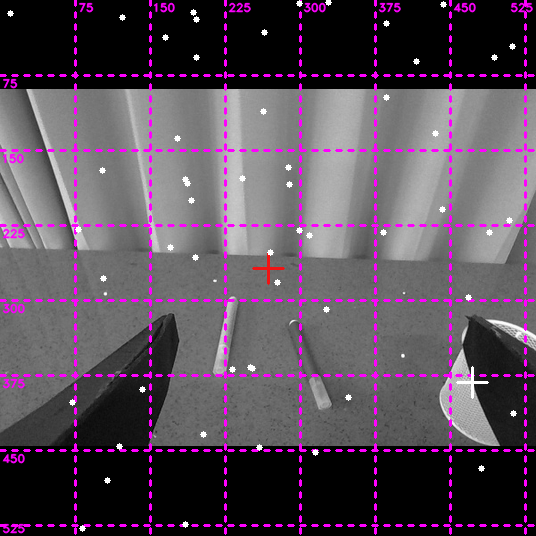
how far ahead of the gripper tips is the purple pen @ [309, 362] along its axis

23.3 centimetres

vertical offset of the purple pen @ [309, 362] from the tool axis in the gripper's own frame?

26.1 centimetres down

